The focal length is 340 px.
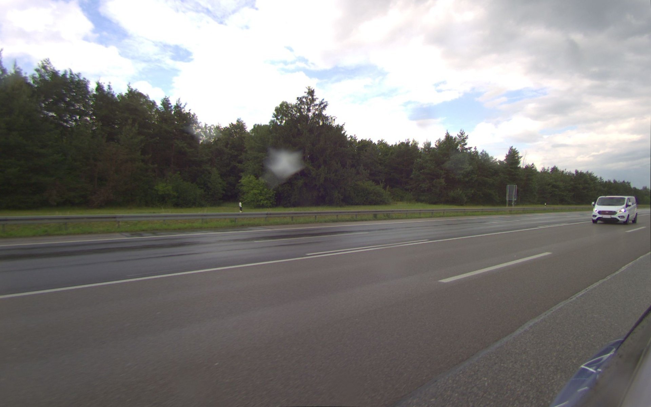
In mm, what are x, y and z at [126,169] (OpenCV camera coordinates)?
(-18181, -2712, 31482)

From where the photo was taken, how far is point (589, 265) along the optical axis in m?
7.83

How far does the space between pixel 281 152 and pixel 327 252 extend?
28823 mm

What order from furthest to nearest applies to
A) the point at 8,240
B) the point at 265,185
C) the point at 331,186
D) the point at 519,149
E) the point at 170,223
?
1. the point at 519,149
2. the point at 331,186
3. the point at 265,185
4. the point at 170,223
5. the point at 8,240

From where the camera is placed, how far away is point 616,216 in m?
23.5

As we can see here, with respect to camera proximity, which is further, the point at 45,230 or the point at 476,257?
the point at 45,230

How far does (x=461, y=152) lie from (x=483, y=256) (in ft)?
159

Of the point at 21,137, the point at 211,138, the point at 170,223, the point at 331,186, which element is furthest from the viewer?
the point at 211,138

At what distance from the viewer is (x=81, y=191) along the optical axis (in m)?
28.5

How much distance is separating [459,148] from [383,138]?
1816 cm

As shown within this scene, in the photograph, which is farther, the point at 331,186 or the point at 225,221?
the point at 331,186

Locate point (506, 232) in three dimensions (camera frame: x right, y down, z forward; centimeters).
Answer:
(862, 146, 1570)

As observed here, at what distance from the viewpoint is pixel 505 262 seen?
828 centimetres

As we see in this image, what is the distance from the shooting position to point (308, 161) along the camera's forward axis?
36.3m

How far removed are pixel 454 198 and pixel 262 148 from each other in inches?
1229

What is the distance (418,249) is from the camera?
10212 mm

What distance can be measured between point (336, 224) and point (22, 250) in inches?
547

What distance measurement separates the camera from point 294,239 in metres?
12.5

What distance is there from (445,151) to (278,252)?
50.7 m

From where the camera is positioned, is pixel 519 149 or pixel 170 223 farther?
pixel 519 149

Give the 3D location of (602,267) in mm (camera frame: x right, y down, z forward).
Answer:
(6281, 1462, 7514)

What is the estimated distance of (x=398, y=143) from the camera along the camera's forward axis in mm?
67111

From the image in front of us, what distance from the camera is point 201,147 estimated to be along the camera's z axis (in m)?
46.4
